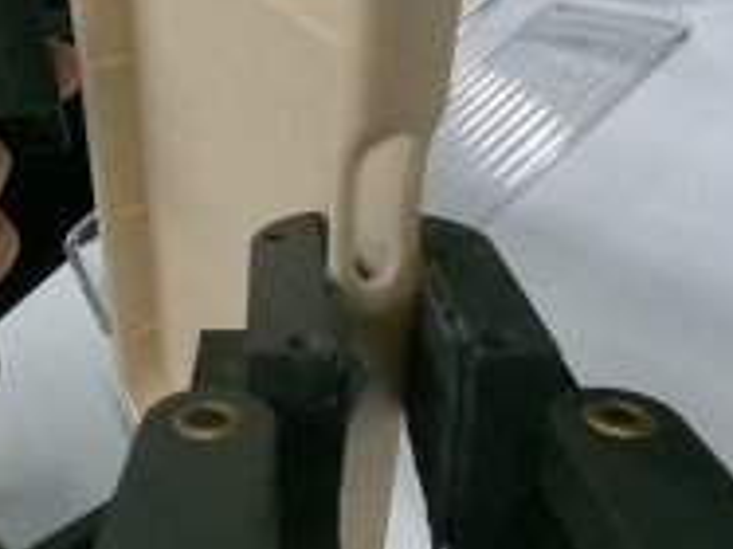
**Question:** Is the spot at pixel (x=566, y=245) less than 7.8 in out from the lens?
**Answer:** No.

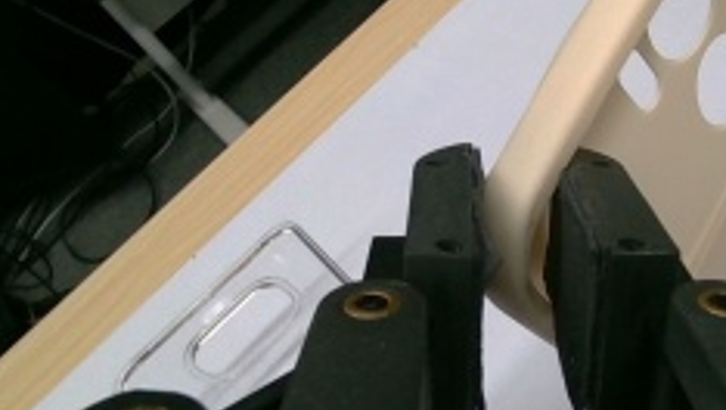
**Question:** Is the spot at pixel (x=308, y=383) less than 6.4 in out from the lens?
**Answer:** Yes.

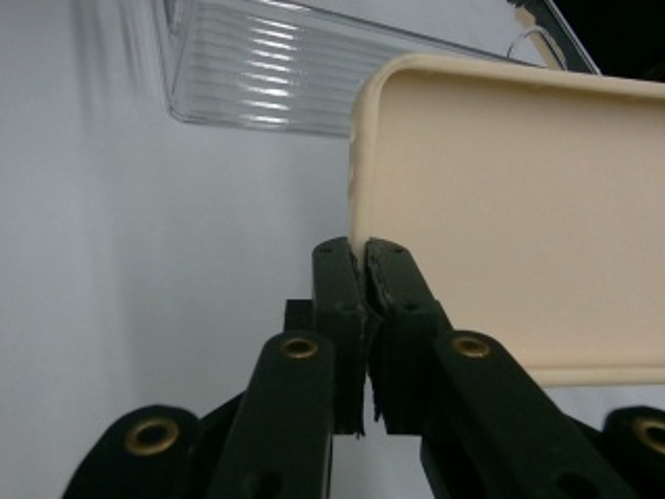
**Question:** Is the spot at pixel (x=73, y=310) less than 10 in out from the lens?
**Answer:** Yes.

